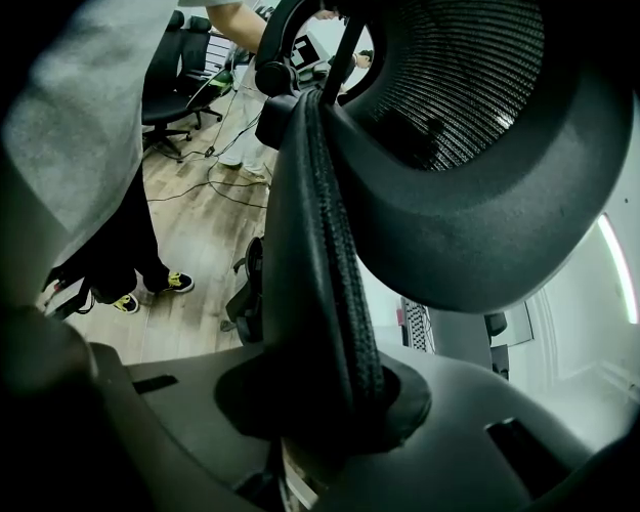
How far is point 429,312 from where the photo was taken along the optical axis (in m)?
0.632

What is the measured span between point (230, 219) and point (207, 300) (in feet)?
2.001

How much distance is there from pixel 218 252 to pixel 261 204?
583 millimetres

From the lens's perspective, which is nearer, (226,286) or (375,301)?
(375,301)

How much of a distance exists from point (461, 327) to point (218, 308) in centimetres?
125.6

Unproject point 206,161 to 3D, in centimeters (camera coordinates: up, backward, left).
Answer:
(87.0, -111.1, 105.1)

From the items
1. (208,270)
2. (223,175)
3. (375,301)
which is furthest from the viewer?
(223,175)

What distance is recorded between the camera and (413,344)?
406 mm

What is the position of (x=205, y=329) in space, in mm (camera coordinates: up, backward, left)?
(-412, -713, 649)

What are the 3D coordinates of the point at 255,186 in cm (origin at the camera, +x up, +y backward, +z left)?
(65.0, -133.0, 61.0)

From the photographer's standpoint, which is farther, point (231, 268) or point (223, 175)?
point (223, 175)

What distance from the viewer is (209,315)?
2.484ft

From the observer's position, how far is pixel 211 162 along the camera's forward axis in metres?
1.138

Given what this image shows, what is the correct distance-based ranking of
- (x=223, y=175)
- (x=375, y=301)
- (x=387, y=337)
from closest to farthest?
(x=387, y=337), (x=375, y=301), (x=223, y=175)

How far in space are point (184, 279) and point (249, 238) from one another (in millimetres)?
524

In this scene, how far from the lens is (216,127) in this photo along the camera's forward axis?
1.326 meters

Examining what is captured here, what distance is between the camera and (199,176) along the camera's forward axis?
1024 millimetres

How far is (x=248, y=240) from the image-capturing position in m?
1.092

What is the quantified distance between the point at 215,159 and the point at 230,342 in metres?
1.556

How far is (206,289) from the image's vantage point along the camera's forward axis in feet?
2.643

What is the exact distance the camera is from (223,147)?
4.191 ft

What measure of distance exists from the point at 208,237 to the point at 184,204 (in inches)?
13.02

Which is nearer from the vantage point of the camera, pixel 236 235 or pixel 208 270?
pixel 208 270
